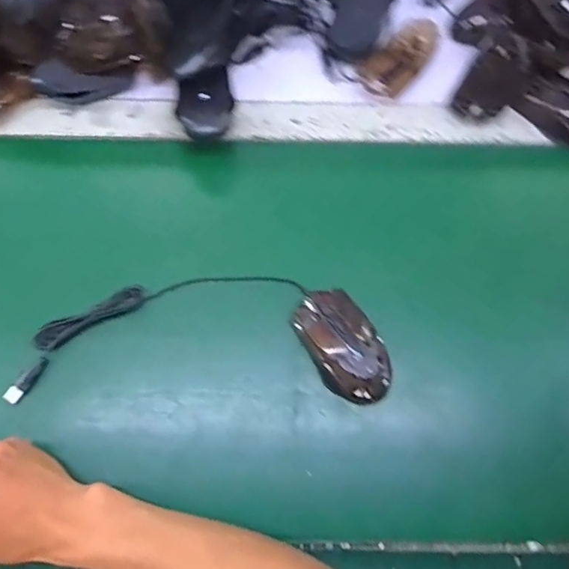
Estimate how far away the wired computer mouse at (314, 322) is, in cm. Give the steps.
Edge pixels: (33, 339), (383, 341)
True size ~ 32.7 cm
Size in pixels = sqrt((383 - 33)**2 + (341 - 339)**2) = 350 px
Focal length ~ 500 px
Distance = focal length * true size / size in pixels = 500 * 32.7 / 350 = 46.7 cm
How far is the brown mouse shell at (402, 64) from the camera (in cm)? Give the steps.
Edge pixels: (365, 90), (438, 30)
True size ~ 11.0 cm
Size in pixels = sqrt((438 - 365)**2 + (90 - 30)**2) = 94 px
Distance = focal length * true size / size in pixels = 500 * 11.0 / 94 = 58.5 cm
